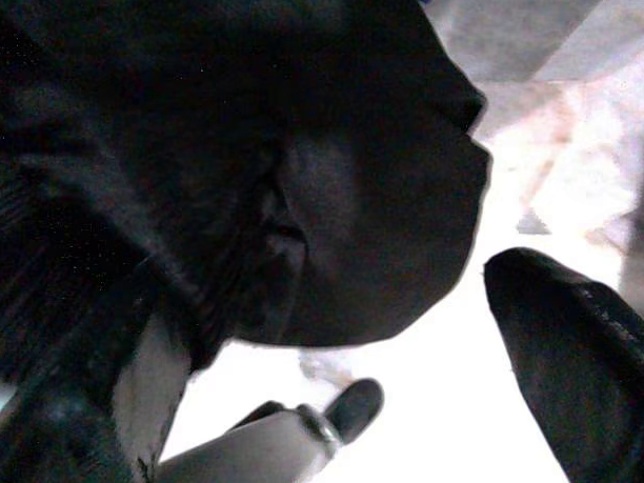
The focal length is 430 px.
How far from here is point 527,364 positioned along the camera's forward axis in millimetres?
87

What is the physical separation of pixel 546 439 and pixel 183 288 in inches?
3.02

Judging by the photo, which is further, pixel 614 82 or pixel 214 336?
pixel 614 82

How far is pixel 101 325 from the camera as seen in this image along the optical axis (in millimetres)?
67

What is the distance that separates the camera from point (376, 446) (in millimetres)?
640

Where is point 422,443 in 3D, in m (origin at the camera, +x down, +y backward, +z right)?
(0.296, -0.625, 0.147)

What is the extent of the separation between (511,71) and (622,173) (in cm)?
26.0

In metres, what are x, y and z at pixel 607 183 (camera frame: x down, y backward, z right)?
(-0.091, -0.667, 0.450)

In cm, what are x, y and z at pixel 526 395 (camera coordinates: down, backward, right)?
(3.2, -8.8, 4.2)

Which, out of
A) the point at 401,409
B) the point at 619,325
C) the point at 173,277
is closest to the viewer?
the point at 619,325

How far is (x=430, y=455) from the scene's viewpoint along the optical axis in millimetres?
618

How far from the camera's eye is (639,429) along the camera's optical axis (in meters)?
0.06

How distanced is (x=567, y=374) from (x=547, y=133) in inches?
29.61

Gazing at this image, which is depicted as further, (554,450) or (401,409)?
(401,409)

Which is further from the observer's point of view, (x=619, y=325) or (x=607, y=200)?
(x=607, y=200)

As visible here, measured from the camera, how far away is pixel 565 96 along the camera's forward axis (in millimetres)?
723

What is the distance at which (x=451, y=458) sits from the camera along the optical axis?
0.61m

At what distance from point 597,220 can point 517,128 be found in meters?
0.20

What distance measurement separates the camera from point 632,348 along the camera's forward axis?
0.203ft

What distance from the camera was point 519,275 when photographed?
8.9 cm

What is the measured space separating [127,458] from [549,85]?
0.85 metres

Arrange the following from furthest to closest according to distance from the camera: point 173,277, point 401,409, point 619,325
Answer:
point 401,409
point 173,277
point 619,325

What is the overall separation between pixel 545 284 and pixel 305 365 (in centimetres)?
65.3
